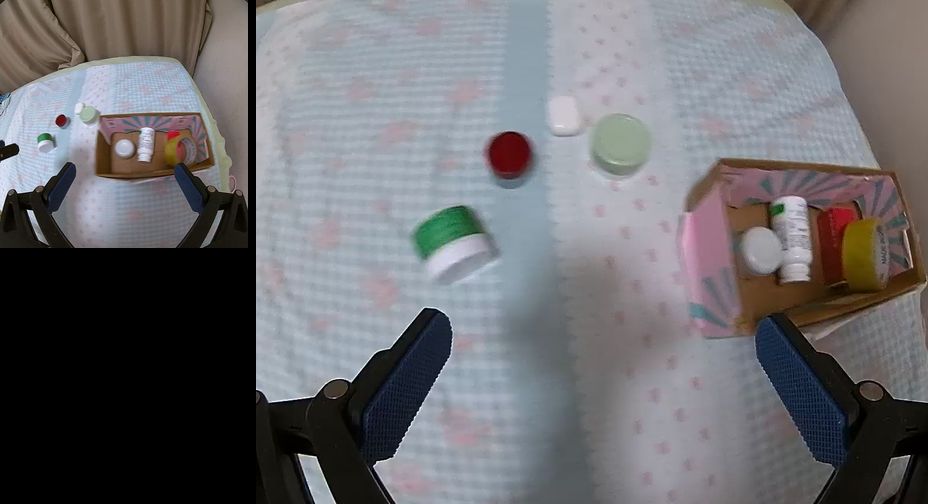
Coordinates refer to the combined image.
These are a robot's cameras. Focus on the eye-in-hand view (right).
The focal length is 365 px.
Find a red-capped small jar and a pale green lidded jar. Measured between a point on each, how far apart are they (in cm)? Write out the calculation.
Red-capped small jar: pixel (509, 156), depth ≈ 37.5 cm
Pale green lidded jar: pixel (620, 143), depth ≈ 40.5 cm
Gap in the image plane ≈ 12.0 cm
Depth gap = 40.5 − 37.5 = 3.0 cm
Total distance = √(gap in the image plane² + depth gap²) = √(12.0² + 3.0²) = 12.4 cm
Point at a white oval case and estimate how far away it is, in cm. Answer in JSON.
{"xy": [564, 116], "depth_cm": 43.0}
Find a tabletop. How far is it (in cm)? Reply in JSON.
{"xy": [605, 27], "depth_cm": 51.3}
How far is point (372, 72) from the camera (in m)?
0.417
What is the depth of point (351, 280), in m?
0.315
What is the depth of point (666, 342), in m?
0.354
